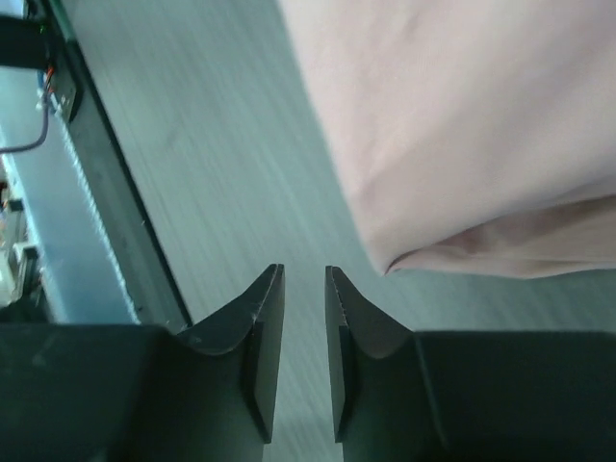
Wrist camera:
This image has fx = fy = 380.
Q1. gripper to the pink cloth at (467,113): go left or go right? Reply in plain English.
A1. The pink cloth at (467,113) is positioned to the gripper's right.

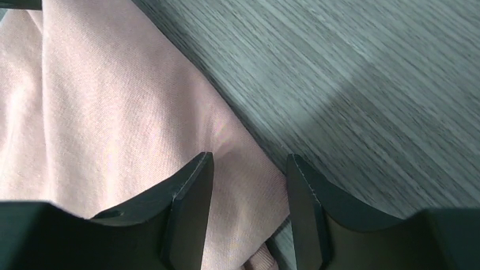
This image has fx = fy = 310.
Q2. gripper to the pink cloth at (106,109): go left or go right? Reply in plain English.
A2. The pink cloth at (106,109) is positioned to the gripper's left.

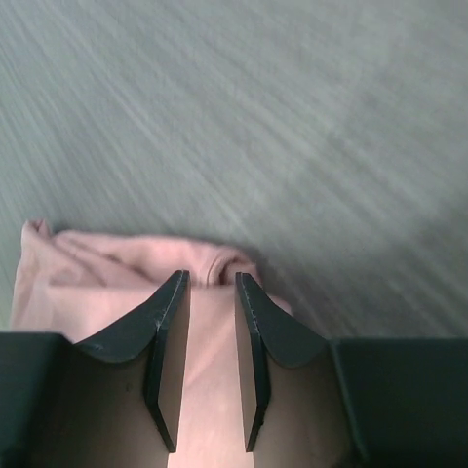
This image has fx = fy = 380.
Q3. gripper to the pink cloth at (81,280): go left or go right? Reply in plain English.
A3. The pink cloth at (81,280) is positioned to the gripper's left.

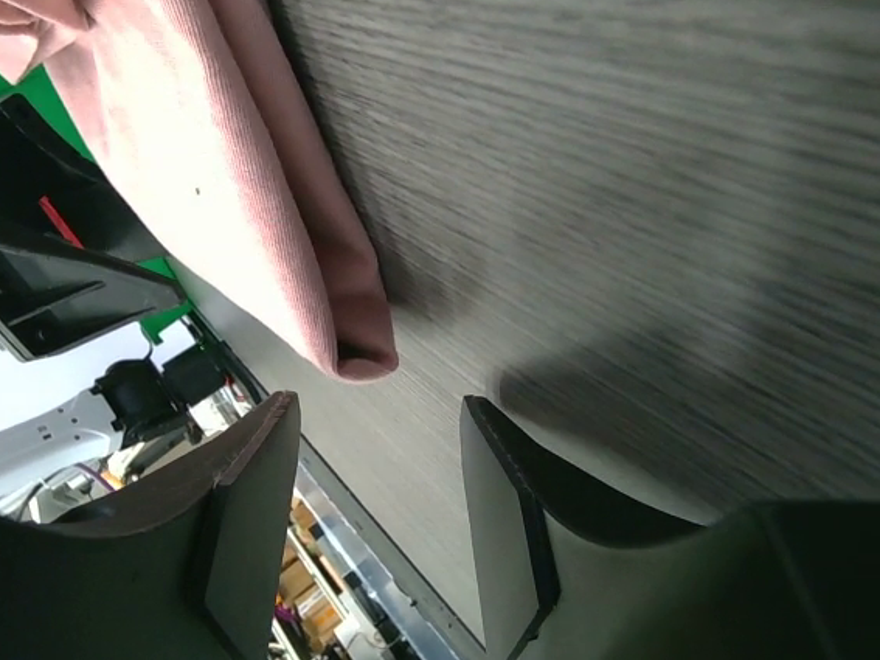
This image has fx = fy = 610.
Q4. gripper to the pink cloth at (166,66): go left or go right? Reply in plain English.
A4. The pink cloth at (166,66) is positioned to the gripper's left.

